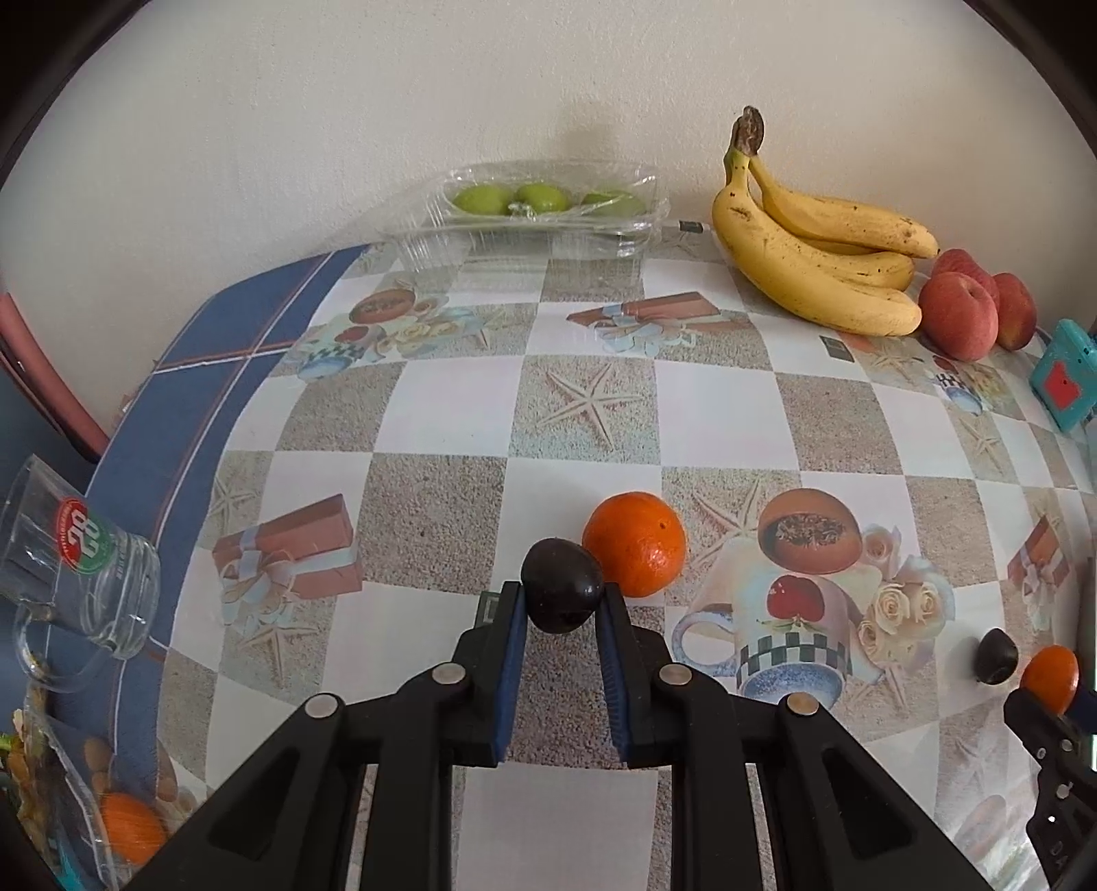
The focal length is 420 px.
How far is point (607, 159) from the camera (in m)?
0.271
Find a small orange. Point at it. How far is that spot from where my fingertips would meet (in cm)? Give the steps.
Where the fingertips would meet: at (554, 591), depth ≈ 13.1 cm
Small orange: at (634, 533), depth ≈ 13.3 cm
Forward = object depth - fingertip depth = 13.3 - 13.1 = 0.2 cm
Right of the fingertips ≈ 2.6 cm
Down from the fingertips ≈ -1.8 cm
Distance = √(forward² + right² + down²) = √(0.2² + 2.6² + (-1.8)²) = 3.2 cm
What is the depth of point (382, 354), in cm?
23.0
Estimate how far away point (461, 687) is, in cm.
7.0
